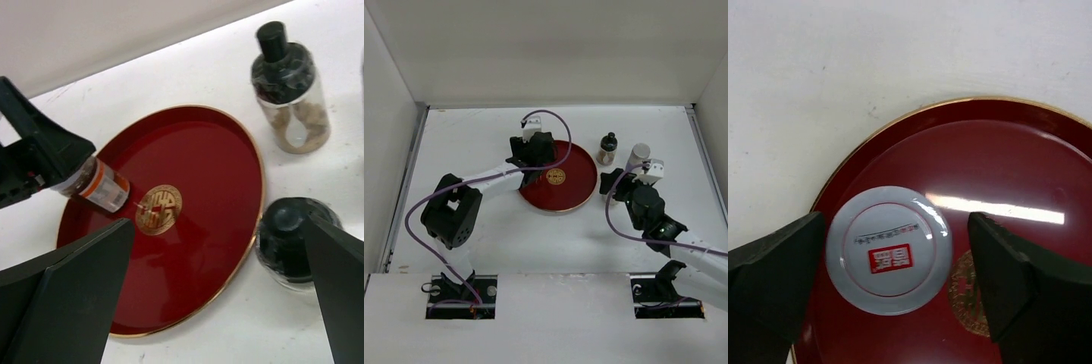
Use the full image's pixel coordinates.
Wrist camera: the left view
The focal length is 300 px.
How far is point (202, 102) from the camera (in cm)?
45.3
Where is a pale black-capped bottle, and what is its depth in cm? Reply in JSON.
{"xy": [289, 87], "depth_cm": 26.2}
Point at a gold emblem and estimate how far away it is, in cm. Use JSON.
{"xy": [158, 209], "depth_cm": 38.5}
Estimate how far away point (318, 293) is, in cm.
12.7
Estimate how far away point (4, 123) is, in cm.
71.3
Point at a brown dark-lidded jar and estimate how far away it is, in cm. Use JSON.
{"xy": [291, 241], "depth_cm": 16.9}
